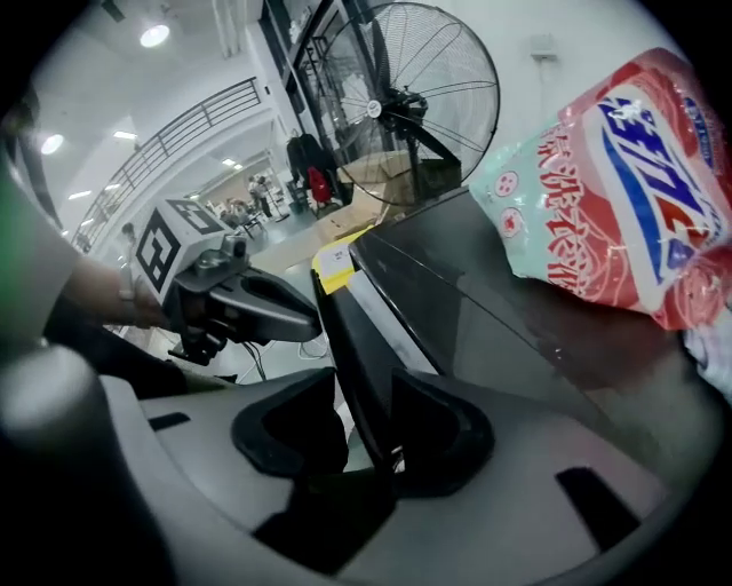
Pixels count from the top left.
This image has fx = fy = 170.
The camera depth at pixel (271, 240) is 2967 millimetres.
Pixel (435, 270) sits 138 millimetres from the camera.
The camera is separated from pixel (214, 235) by 130 millimetres.
Between pixel (248, 183) and pixel (233, 279), the one lying at greater depth is pixel (248, 183).
The distance from the camera to pixel (239, 239) is 156 millimetres.
